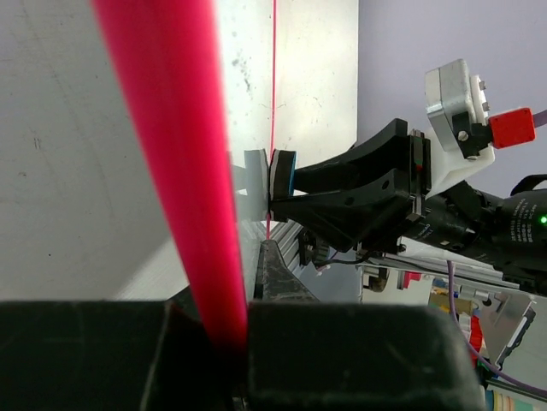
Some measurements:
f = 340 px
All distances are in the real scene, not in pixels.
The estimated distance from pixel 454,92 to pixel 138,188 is twenty-two centimetres.
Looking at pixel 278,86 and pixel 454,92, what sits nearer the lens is pixel 454,92.
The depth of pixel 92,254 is twenty-three centimetres.
